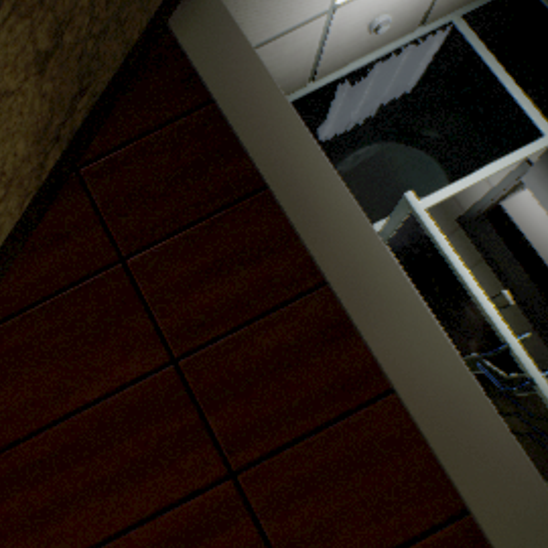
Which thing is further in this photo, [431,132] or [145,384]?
[431,132]

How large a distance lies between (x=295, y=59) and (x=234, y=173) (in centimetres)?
212

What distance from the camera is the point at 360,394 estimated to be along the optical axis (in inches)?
110

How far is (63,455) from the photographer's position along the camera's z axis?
8.55ft

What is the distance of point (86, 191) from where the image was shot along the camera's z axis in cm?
289

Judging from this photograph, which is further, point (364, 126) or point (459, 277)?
point (364, 126)

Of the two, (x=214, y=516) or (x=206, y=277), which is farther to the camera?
(x=206, y=277)

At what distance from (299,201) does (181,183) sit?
532mm

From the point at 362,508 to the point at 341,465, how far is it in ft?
0.55

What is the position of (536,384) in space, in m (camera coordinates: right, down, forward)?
(1.35, 0.58, 3.96)

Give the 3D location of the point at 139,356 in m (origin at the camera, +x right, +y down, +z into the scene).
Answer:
(-0.59, 0.35, 2.74)

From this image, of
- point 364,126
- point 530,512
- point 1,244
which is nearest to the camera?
point 1,244

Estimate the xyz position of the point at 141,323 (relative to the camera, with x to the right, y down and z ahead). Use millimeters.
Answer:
(-587, 211, 2771)

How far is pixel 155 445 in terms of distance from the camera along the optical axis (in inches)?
105

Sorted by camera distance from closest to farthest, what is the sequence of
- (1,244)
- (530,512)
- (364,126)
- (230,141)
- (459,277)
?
(1,244), (530,512), (230,141), (459,277), (364,126)

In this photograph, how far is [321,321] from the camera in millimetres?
2860

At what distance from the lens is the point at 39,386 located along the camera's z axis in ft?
8.72

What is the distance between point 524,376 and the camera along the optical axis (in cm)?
406

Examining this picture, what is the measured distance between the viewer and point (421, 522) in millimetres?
2715

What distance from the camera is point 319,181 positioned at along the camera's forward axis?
2978 millimetres

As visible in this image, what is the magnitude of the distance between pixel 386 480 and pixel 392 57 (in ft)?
12.4

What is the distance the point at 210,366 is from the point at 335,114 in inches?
123

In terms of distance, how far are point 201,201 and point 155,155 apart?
1.05ft
